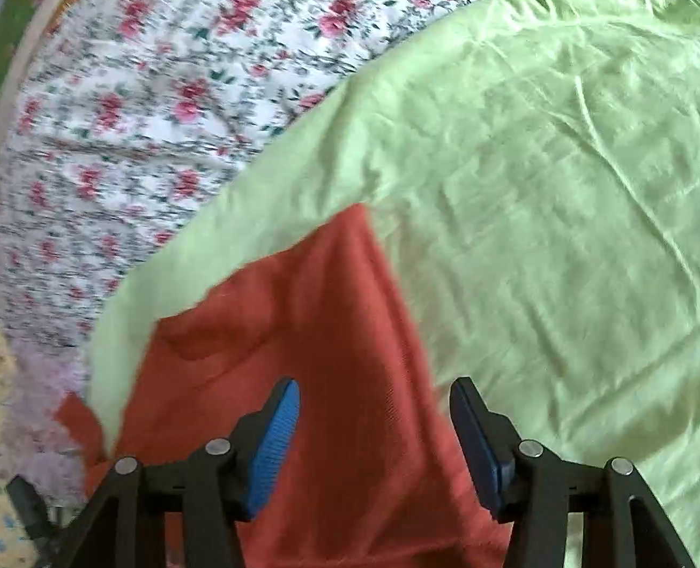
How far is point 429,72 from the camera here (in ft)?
0.781

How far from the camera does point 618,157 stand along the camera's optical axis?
14.1 cm

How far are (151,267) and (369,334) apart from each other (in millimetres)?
364

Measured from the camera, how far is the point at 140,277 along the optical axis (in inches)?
16.48

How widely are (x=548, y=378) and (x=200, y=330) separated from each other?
0.302m

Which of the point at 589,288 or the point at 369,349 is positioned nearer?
the point at 589,288

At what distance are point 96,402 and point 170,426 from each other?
1.094 ft

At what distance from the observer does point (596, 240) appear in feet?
0.443

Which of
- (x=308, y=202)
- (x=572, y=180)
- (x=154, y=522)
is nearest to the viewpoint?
(x=154, y=522)

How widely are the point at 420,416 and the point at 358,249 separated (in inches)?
4.15

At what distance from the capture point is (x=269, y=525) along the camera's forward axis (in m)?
0.173

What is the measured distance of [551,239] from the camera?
5.96 inches

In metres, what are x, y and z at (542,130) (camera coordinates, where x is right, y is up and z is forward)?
(0.131, 0.108, 0.182)

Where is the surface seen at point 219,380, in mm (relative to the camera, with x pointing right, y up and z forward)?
(-119, -86, 273)

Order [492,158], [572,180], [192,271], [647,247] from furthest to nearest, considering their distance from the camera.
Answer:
[192,271]
[492,158]
[572,180]
[647,247]

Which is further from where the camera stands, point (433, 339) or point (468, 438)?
point (433, 339)

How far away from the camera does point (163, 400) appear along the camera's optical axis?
30.4cm

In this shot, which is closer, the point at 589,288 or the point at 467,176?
the point at 589,288

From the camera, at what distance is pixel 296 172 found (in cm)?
30.4

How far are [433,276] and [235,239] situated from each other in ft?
0.756

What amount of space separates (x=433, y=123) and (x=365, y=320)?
0.166 m

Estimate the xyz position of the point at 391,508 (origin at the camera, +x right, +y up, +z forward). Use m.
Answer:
(0.019, -0.111, 0.135)

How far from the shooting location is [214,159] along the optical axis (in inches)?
13.15
